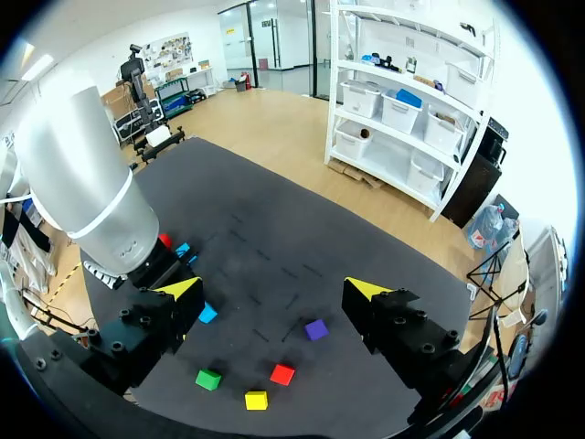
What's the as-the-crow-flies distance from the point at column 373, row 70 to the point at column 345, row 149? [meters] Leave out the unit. 0.73
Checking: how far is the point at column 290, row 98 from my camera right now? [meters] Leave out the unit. 2.95
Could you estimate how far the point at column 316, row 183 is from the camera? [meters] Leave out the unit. 1.57
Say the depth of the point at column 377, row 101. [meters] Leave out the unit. 1.08
